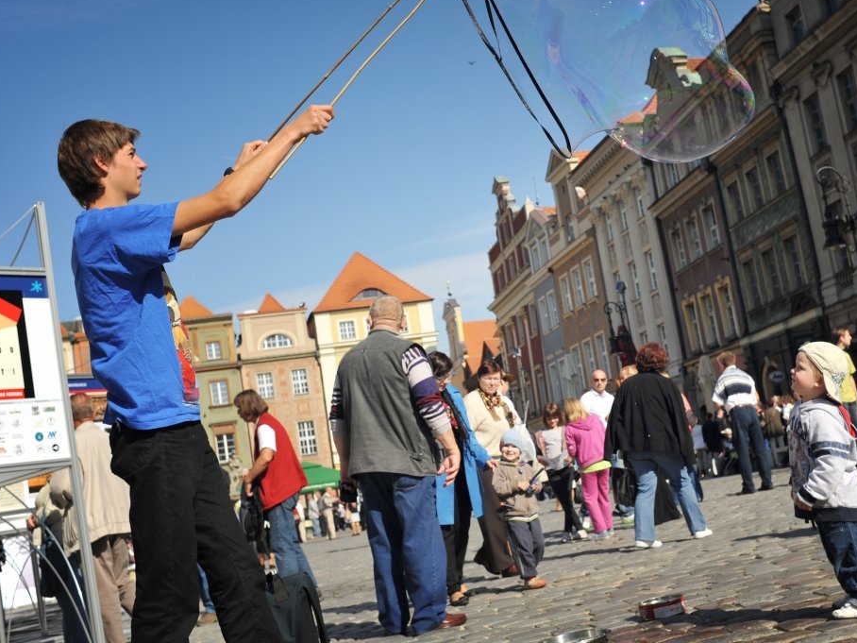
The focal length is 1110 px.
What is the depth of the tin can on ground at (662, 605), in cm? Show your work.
Edges: (638, 613), (686, 603)
True size ≈ 23.9 cm
Size in pixels = √((686 − 638)² + (613 − 603)²) = 49 px
Distance from the camera = focal length × true size / size in pixels = 1110 × 23.9 / 49 = 541.4 cm
